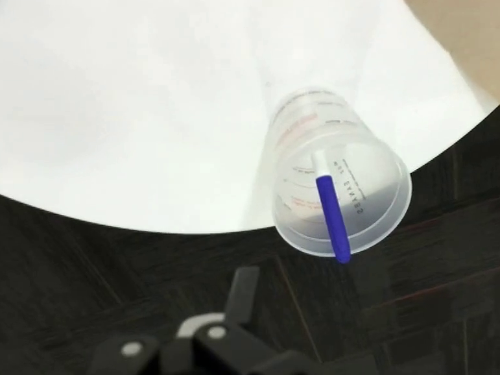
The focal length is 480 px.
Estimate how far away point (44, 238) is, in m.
1.29
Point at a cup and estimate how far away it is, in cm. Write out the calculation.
Position in the image: (303, 185)
Edge pixels: (270, 124), (382, 240)
Size in the image = √((382 - 270)² + (240 - 124)²) = 161 px
Physical size ≈ 11.8 cm
Depth = focal length × physical size / size in the image = 480 × 11.8 / 161 = 35.2 cm
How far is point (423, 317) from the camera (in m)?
1.82
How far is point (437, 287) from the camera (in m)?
1.72
